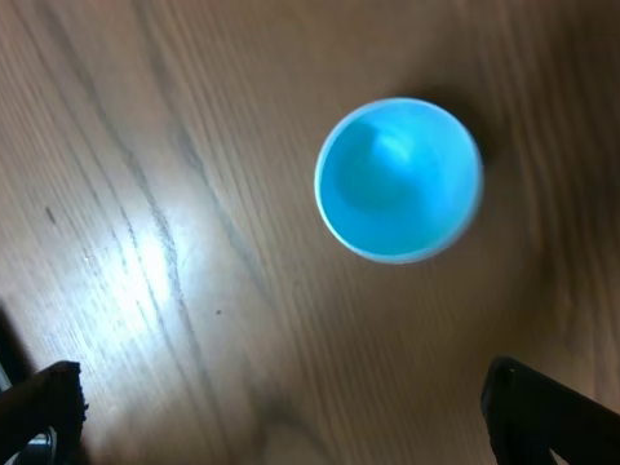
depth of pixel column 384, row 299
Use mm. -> 302 mm or so.
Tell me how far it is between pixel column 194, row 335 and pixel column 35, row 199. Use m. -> It comes to 0.154 m.
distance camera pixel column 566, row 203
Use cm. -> The depth is 29.0 cm.
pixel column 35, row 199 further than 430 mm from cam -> No
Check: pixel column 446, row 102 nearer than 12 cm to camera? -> No
